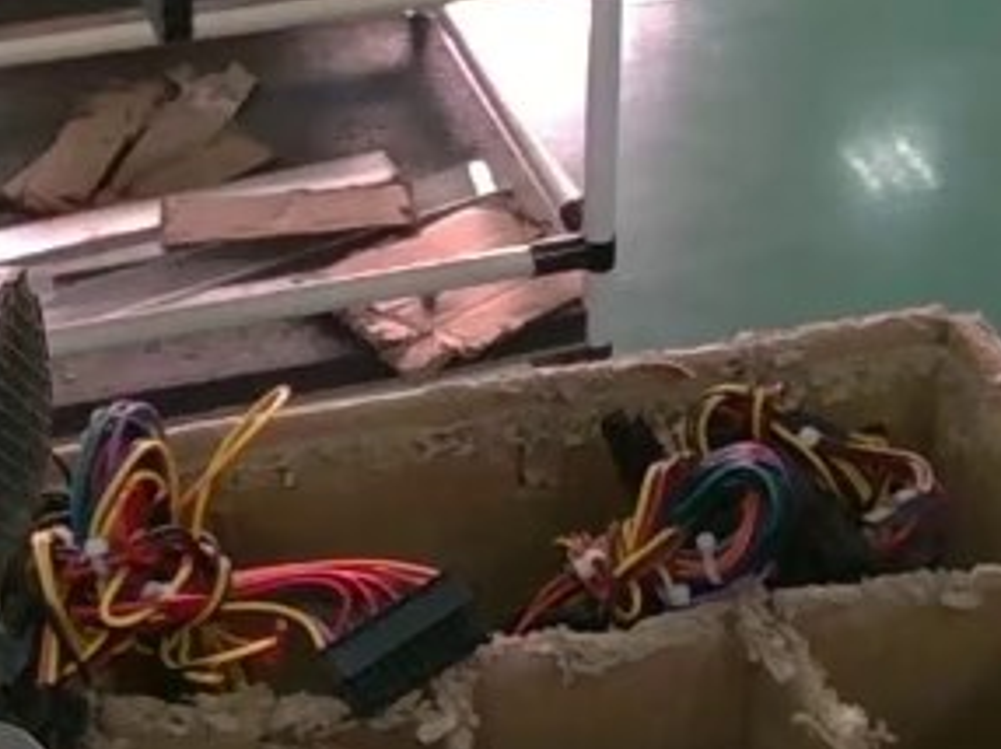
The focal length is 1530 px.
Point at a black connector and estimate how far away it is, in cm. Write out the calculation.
Location: (421, 635)
Edge pixels: (337, 689), (471, 605)
Size in the image = sqrt((471 - 337)**2 + (689 - 605)**2) = 158 px
Physical size ~ 4.0 cm
Distance = focal length * physical size / size in the image = 1530 * 4.0 / 158 = 38.7 cm
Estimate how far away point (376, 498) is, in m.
0.467
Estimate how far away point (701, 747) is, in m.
0.429
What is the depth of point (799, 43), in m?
2.720
